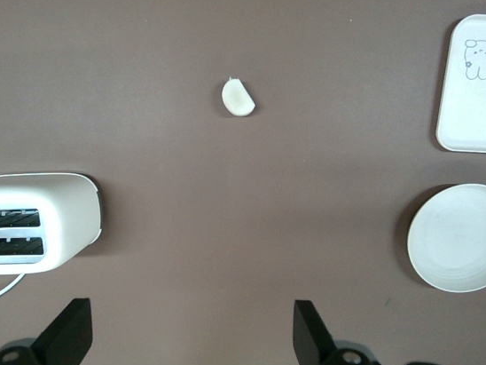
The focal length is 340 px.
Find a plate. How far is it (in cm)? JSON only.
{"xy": [452, 238], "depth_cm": 62.5}
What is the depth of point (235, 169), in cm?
62.1
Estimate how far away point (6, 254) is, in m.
0.508
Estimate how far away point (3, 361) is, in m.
0.101
